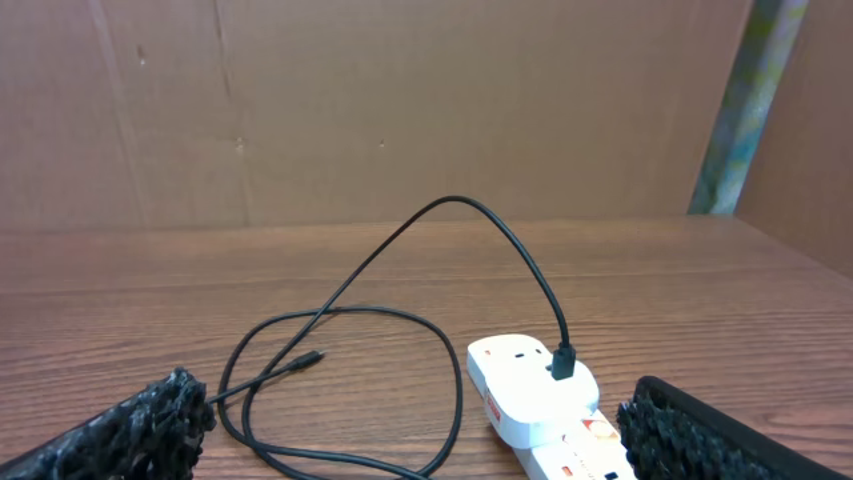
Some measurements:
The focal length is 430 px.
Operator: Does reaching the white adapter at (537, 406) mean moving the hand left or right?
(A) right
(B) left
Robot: A
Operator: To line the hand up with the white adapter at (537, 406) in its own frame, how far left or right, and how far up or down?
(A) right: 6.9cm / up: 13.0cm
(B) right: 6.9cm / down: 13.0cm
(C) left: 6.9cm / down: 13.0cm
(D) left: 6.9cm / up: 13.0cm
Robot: B
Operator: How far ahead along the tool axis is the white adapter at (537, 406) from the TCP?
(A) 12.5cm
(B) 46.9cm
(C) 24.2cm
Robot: A
